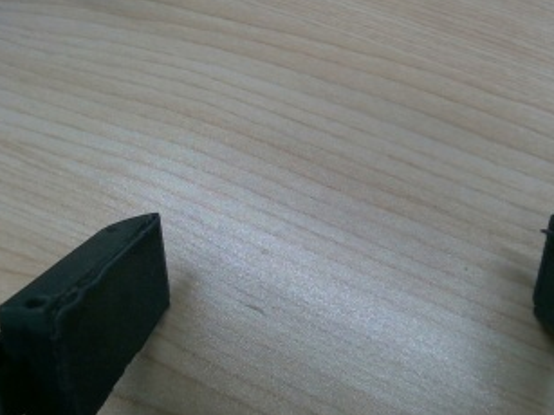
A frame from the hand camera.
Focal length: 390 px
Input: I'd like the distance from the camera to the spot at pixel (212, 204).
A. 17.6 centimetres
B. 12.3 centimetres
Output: B
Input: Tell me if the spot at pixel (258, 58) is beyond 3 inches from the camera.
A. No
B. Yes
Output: B
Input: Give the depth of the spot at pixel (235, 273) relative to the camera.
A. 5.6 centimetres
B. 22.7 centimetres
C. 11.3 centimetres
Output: C
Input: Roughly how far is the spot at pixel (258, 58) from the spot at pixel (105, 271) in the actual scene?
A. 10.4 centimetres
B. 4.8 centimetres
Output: A
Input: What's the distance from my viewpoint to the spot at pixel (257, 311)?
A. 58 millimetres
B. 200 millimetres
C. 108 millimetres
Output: C
